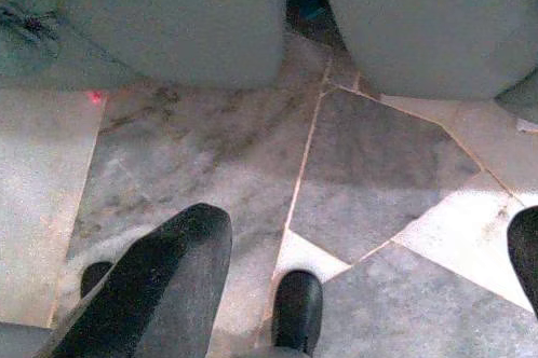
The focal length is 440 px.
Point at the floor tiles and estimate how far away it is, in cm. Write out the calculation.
Pixel: (377, 165)
Edges: (350, 261), (407, 114)
Size in pixels = √((407 − 350)² + (261 − 114)²) = 158 px
Physical size ≈ 22.8 cm
Distance = focal length × physical size / size in pixels = 440 × 22.8 / 158 = 63.5 cm
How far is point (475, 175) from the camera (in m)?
0.628
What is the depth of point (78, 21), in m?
0.335
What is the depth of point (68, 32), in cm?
35.2
